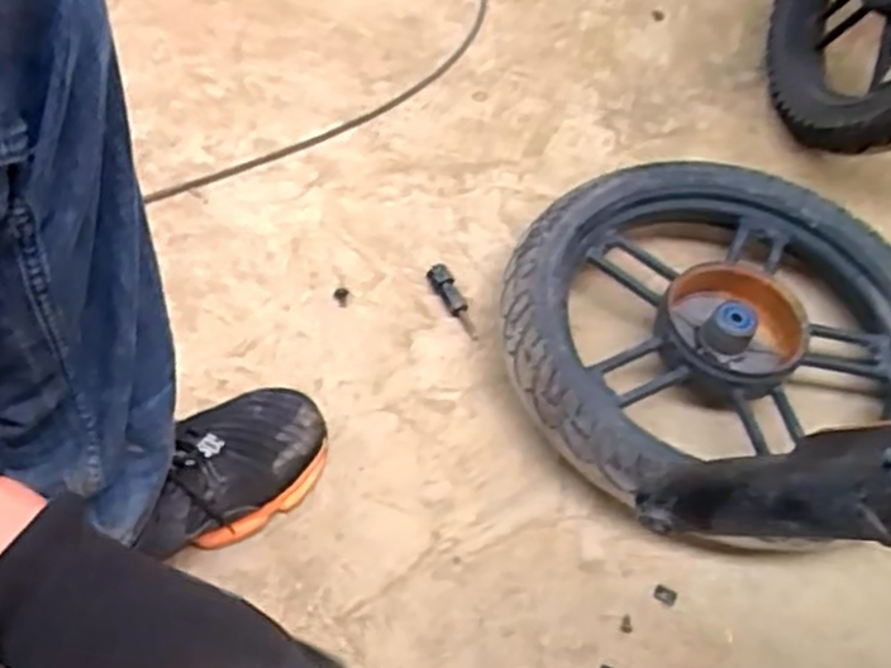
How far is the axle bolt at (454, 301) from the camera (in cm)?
81.0
